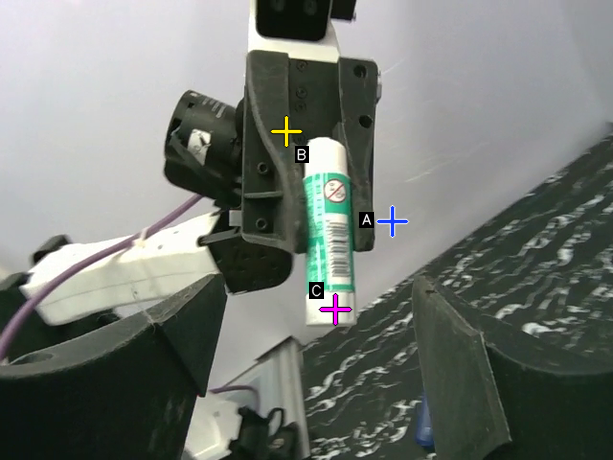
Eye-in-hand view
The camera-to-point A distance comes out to 78 centimeters.
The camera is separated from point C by 15 centimeters.
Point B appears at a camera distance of 20 centimeters.
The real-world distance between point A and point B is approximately 60 centimeters.
